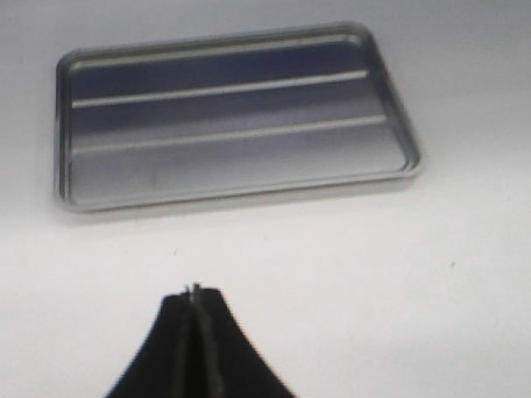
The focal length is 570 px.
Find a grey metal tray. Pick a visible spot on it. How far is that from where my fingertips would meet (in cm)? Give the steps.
Where the fingertips would meet: at (197, 335), depth: about 11.7 cm
Grey metal tray: at (288, 109), depth: about 39.9 cm
Forward = object depth - fingertip depth = 39.9 - 11.7 = 28.2 cm
Right of the fingertips: about 7.0 cm
Down from the fingertips: about -8.0 cm
Total distance = sqrt(forward^2 + right^2 + down^2) = sqrt(28.2^2 + 7.0^2 + (-8.0)^2) = 30.1 cm
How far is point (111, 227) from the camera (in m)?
0.354
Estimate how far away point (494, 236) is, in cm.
33.7
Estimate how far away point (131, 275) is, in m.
0.334
